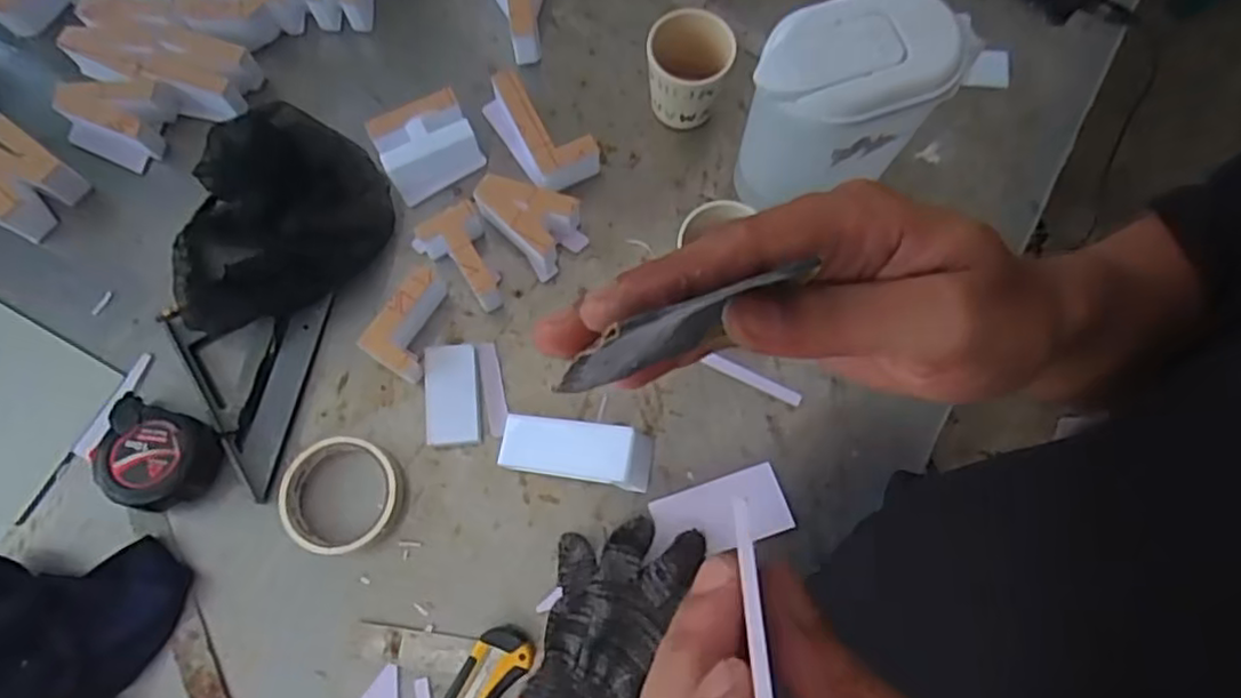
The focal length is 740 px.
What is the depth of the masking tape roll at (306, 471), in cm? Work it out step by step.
Endpoints: (277, 495), (405, 495)
Physical size ~ 10.1 cm
Apparent size = 405 - 277 = 128 px
Depth = focal length * physical size / apparent size = 740 * 10.1 / 128 = 58.4 cm
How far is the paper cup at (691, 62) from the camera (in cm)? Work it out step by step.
Endpoints: (691, 7), (691, 130)
Physical size ~ 11.0 cm
Apparent size = 130 - 7 = 123 px
Depth = focal length * physical size / apparent size = 740 * 11.0 / 123 = 66.2 cm
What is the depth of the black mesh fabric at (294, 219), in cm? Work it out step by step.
Endpoints: (276, 101), (276, 319)
Physical size ~ 19.5 cm
Apparent size = 319 - 101 = 218 px
Depth = focal length * physical size / apparent size = 740 * 19.5 / 218 = 66.2 cm
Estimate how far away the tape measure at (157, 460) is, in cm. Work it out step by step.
Endpoints: (100, 439), (214, 483)
Physical size ~ 9.8 cm
Apparent size = sqrt((214 - 100)**2 + (483 - 439)**2) = 122 px
Depth = focal length * physical size / apparent size = 740 * 9.8 / 122 = 59.4 cm
